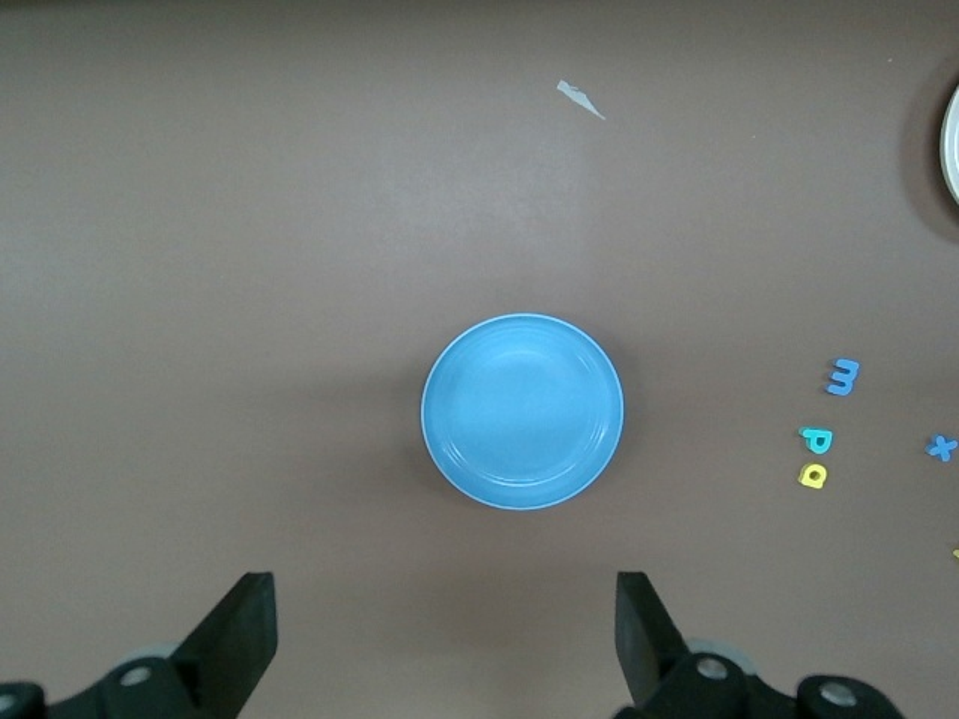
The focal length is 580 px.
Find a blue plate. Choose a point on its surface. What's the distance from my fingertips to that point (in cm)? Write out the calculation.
Where the fingertips would meet: pixel (447, 585), depth: about 16.4 cm
Blue plate: pixel (520, 418), depth: about 58.4 cm
Ahead = object depth - fingertip depth = 58.4 - 16.4 = 42.0 cm
Right of the fingertips: about 4.7 cm
Down from the fingertips: about -0.9 cm
Distance = sqrt(ahead^2 + right^2 + down^2) = sqrt(42.0^2 + 4.7^2 + (-0.9)^2) = 42.3 cm
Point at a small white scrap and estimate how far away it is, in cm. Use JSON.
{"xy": [574, 93], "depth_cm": 54.1}
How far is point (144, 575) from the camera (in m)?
0.611
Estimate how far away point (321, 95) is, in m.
0.537
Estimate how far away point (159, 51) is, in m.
0.529
